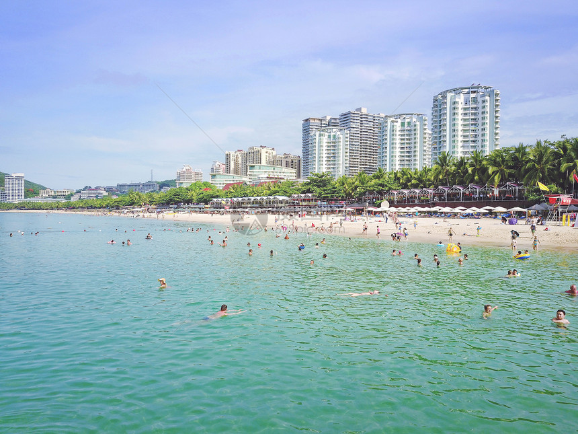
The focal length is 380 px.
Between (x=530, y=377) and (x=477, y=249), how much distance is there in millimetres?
26796

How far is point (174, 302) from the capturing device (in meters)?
17.7

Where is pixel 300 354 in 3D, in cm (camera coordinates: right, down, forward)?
(36, 424, 1173)

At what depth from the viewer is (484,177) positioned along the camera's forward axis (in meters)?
71.4

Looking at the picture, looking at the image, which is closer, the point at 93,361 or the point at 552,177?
the point at 93,361

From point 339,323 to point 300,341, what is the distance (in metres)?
2.38

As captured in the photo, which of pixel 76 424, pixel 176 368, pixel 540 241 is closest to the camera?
pixel 76 424

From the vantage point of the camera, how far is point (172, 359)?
37.3 feet

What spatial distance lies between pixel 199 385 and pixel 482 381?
743 centimetres

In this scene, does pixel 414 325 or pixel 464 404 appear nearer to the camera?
pixel 464 404

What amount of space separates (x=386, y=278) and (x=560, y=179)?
51.7m

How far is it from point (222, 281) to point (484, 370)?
15061 millimetres

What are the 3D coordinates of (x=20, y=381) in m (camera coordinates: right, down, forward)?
(-7.16, 4.38, 10.12)

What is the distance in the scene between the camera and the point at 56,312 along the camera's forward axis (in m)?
16.2

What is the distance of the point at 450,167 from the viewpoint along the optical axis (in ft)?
259

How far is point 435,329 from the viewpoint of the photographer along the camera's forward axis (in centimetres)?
1382

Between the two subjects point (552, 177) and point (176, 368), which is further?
point (552, 177)

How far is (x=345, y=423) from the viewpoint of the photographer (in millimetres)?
8086

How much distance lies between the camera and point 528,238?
129ft

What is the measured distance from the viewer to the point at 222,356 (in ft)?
38.2

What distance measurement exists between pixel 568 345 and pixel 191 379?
1191 centimetres

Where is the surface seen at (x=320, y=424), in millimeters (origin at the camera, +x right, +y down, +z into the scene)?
(679, 4402, 8062)

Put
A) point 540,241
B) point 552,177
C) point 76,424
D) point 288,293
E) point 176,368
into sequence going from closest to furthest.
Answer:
point 76,424, point 176,368, point 288,293, point 540,241, point 552,177
